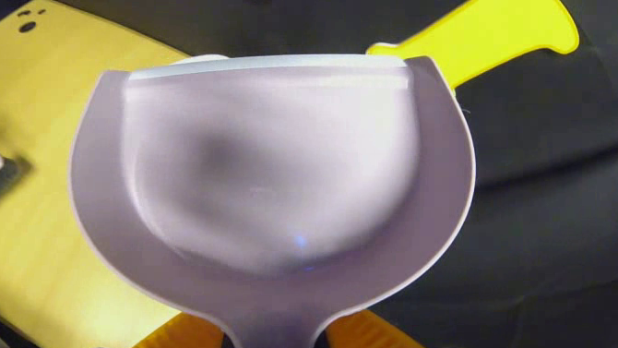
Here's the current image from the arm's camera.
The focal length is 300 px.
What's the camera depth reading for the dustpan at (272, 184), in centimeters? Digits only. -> 16.8
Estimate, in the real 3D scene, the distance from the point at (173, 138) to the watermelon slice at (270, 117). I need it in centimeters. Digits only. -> watermelon slice not found
